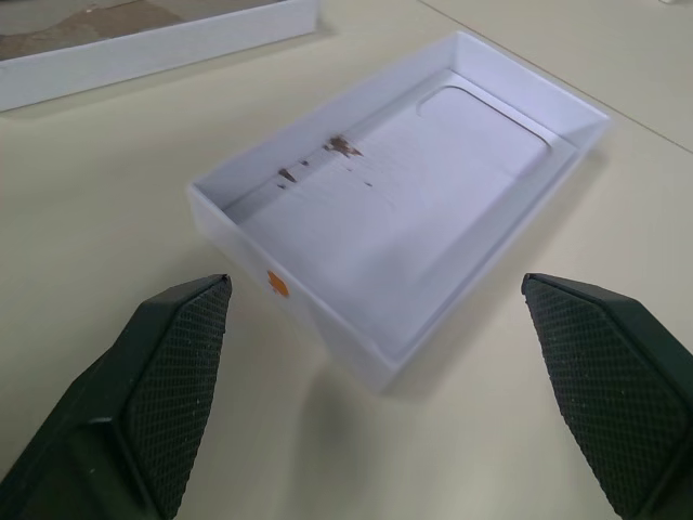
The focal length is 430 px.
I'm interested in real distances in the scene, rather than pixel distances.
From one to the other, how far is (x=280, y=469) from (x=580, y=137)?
0.237m

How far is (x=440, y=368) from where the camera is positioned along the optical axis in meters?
0.156

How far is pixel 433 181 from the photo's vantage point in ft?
0.709

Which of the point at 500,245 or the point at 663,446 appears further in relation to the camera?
the point at 500,245

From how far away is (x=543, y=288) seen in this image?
9.4cm

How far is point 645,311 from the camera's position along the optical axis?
7.2 centimetres

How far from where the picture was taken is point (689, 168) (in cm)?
25.5

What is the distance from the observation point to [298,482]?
0.127m

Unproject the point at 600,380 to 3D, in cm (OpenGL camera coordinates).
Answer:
(4.4, -2.1, -7.2)

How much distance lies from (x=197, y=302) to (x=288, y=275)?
6.7cm

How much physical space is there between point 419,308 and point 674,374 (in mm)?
111

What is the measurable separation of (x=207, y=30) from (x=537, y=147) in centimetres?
19.7

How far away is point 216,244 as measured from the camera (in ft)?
0.574

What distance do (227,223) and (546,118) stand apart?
7.89 inches

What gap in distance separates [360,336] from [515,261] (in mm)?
92

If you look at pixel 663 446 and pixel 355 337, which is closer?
pixel 663 446

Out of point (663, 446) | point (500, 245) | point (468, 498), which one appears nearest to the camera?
point (663, 446)

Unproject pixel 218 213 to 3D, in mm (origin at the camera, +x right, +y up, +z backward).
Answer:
(-45, 17, -157)

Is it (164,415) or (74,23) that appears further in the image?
(74,23)

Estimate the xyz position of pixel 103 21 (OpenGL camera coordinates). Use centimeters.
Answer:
(-13.5, 13.6, -24.0)

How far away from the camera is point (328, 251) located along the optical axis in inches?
7.15

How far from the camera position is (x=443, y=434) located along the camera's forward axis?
0.142m

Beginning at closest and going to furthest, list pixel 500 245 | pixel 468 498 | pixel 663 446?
pixel 663 446 → pixel 468 498 → pixel 500 245
